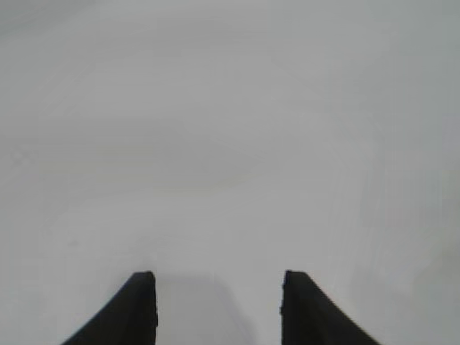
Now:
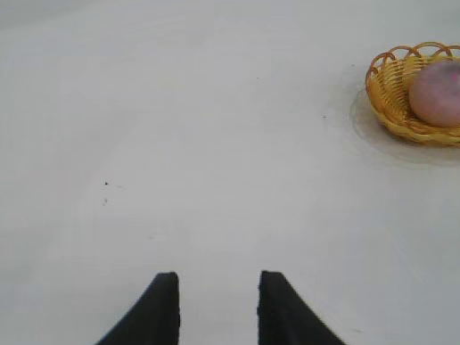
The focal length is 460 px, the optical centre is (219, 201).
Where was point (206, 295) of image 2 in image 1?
out of view
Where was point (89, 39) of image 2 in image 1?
[129, 65]
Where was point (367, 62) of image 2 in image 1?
out of view
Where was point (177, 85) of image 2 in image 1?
[257, 165]
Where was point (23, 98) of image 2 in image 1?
[46, 178]
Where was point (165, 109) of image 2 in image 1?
[240, 212]
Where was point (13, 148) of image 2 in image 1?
[40, 271]
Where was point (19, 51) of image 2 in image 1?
[34, 85]
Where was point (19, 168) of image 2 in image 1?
[49, 307]
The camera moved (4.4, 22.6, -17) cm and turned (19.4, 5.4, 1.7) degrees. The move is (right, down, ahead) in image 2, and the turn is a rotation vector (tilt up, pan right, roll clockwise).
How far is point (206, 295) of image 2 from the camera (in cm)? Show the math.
Match in image 1: out of view, so can't triangulate
Depth by eye ≈ 37.0 cm
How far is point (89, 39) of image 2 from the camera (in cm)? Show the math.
Match in image 1: (129, 65)
Lens distortion: small
Corrected for the turn = (129, 65) rotated by (-19.4, -5.4, -1.7) degrees = (85, 227)
Parallax in y = 227 − 39 = 188 px
Pixels from centre = 227 − 201 = 26 px
Depth = (focal length × move down − pixels from centre × move ahead) ÷ parallax = (460 × 22.6 − 26 × (-17)) ÷ 188 = (10396 − (-442)) ÷ 188 = 10838 ÷ 188 = 57.6 cm
